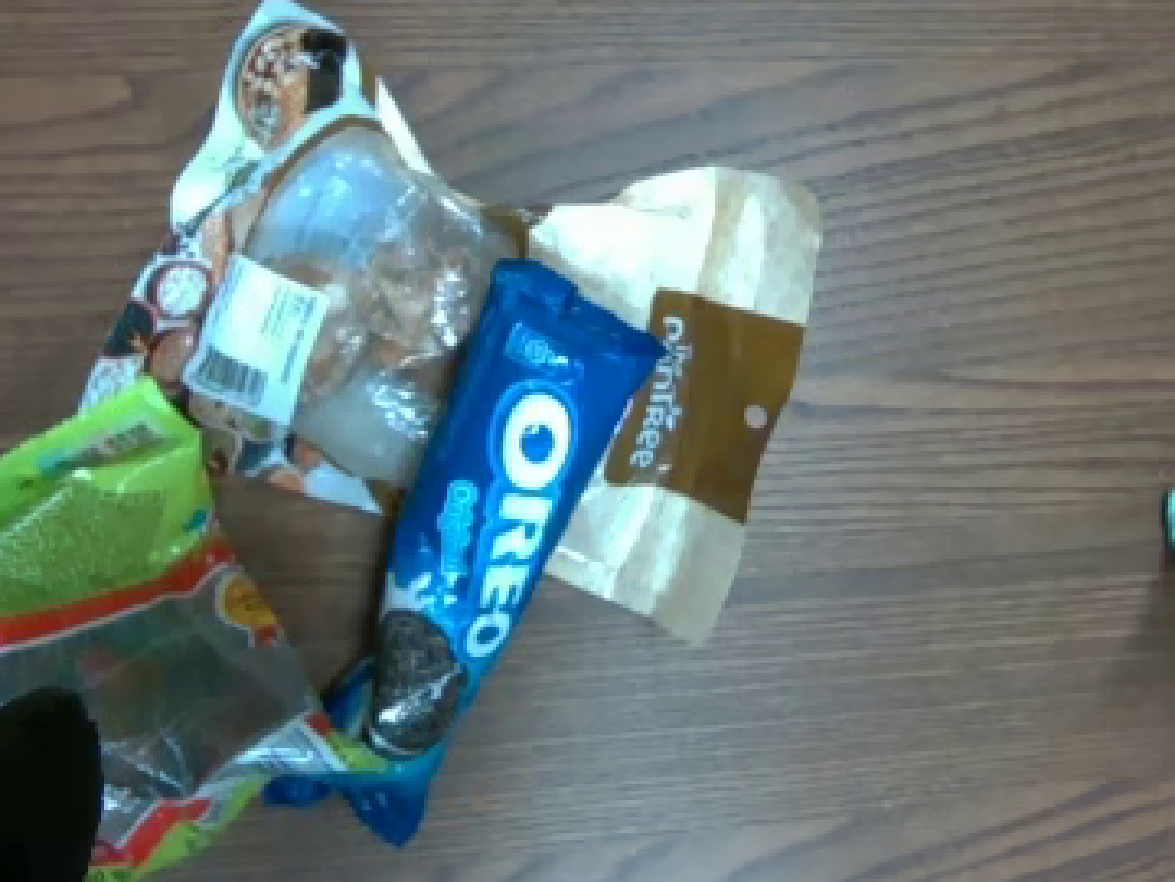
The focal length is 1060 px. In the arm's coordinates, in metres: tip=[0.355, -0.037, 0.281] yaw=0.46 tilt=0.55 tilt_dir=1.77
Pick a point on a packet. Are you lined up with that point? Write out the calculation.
Packet: pixel (305, 295)
Going straight down, the gripper lands at: (515, 542)
Gap right in the picture ≈ -0.066 m
Gap up in the picture ≈ 0.075 m
Picture right, in the arm's axes = (cos(yaw), sin(yaw)) = (cos(0.46), sin(0.46)) = (0.896, 0.444)
Picture up, in the arm's axes = (-sin(yaw), cos(yaw)) = (-0.444, 0.896)
Move = gap right · picture right + gap up · picture up = -0.066 · (0.896, 0.444) + 0.075 · (-0.444, 0.896) = (-0.092, 0.038) m
New position = tip + move = (0.355, -0.037) + (-0.092, 0.038) = (0.263, 0.001) m
Length of the move = √((-0.092)² + 0.038²) = 0.100 m
Lined up (within 0.02 m)? 0.100 ≥ 0.02, so no
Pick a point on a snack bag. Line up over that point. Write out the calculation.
Snack bag: pixel (60, 583)
Going straight down, the gripper lands at: (515, 542)
Gap right in the picture ≈ -0.132 m
Gap up in the picture ≈ -0.013 m
Picture right, in the arm's axes = (cos(yaw), sin(yaw)) = (cos(0.46), sin(0.46)) = (0.896, 0.444)
Picture up, in the arm's axes = (-sin(yaw), cos(yaw)) = (-0.444, 0.896)
Move = gap right · picture right + gap up · picture up = -0.132 · (0.896, 0.444) + (-0.013) · (-0.444, 0.896) = (-0.113, -0.070) m
New position = tip + move = (0.355, -0.037) + (-0.113, -0.070) = (0.242, -0.107) m
Length of the move = √((-0.113)² + (-0.070)²) = 0.133 m
Lined up to begin with (within 0.02 m)? 0.133 ≥ 0.02, so no
